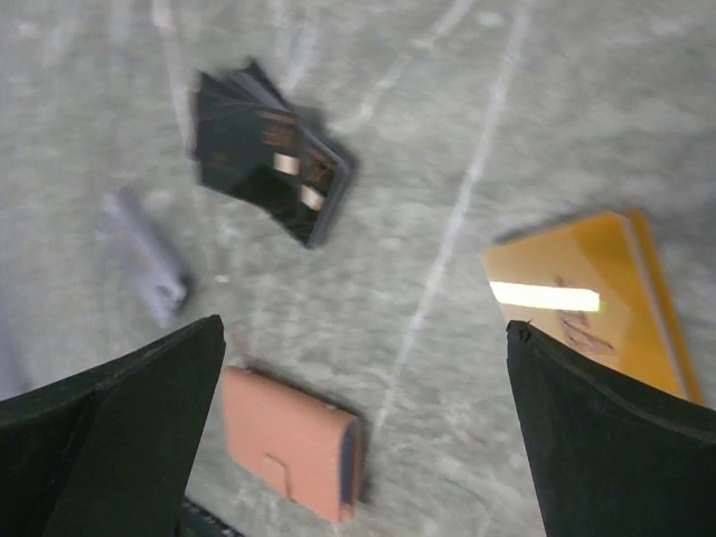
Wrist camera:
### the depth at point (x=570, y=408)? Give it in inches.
3.8 in

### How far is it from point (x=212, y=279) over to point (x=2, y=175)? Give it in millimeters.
396 mm

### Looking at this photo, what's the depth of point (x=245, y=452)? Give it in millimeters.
355 mm

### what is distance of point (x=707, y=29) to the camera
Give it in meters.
0.139 m

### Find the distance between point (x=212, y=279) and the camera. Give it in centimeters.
35.6 cm

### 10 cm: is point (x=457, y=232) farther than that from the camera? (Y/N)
Y

